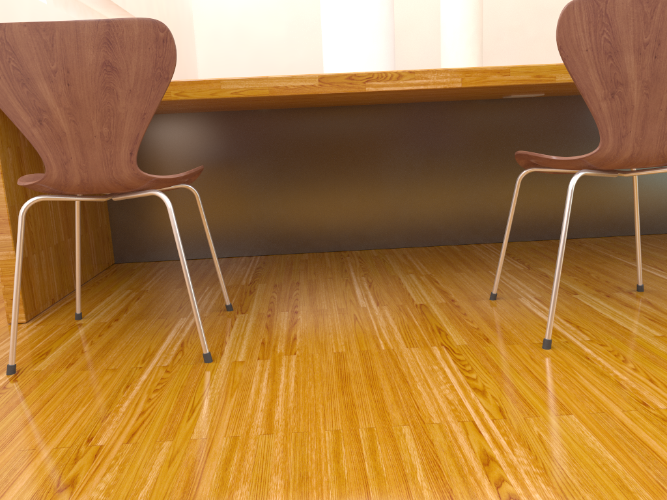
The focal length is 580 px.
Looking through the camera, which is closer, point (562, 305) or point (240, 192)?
point (562, 305)

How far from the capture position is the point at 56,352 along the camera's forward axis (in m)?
1.32

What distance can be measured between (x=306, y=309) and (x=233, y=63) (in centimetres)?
652

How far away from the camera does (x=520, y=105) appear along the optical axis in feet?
7.22

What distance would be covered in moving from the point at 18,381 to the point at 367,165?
1433 millimetres

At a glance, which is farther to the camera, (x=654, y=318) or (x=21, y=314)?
(x=21, y=314)

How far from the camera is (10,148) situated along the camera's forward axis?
151cm

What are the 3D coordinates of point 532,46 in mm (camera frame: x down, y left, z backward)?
(-2660, -2600, -7547)

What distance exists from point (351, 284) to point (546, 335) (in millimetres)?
703

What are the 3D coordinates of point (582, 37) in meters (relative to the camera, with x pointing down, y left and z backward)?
(-0.40, -0.47, -1.09)

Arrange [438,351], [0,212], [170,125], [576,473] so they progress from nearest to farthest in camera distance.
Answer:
[576,473], [438,351], [0,212], [170,125]

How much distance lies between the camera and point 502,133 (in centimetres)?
222

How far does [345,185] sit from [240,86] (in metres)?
0.85

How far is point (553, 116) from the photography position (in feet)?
7.27

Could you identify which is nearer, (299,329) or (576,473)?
(576,473)

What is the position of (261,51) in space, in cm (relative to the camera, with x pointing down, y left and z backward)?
(-255, 92, -741)

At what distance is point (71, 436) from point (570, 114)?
2.02m

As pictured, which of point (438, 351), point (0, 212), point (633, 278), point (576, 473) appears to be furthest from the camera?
point (633, 278)

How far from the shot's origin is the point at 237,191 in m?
2.22

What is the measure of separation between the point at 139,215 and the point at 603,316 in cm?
165

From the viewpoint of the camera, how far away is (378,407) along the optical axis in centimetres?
98

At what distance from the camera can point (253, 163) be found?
7.21 feet

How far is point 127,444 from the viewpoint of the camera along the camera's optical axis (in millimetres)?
900
